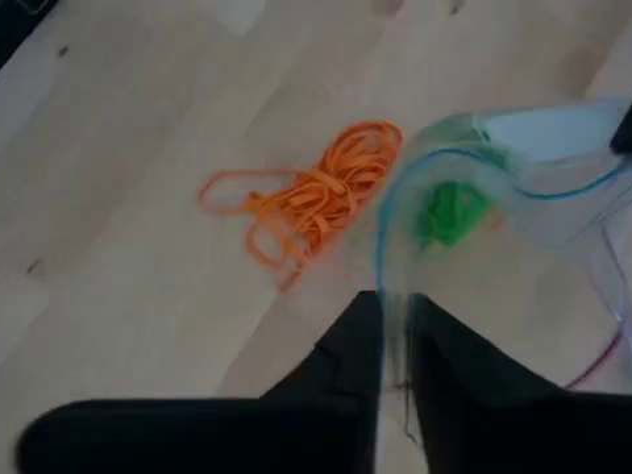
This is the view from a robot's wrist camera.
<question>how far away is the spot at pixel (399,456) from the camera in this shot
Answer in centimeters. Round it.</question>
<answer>~32 cm</answer>
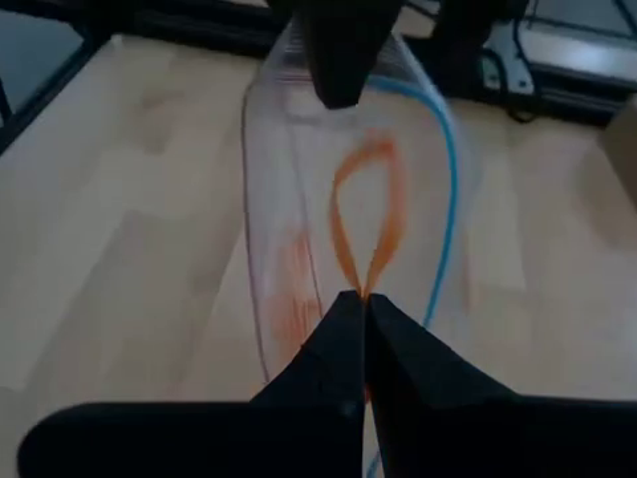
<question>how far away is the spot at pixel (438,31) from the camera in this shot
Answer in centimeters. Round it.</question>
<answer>~42 cm</answer>
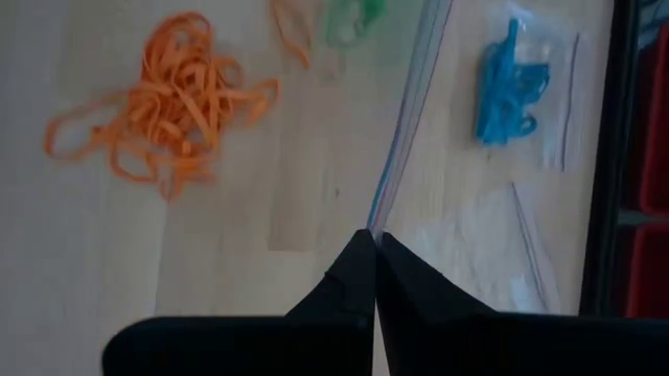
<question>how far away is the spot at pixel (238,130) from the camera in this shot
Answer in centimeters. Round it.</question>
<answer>~29 cm</answer>
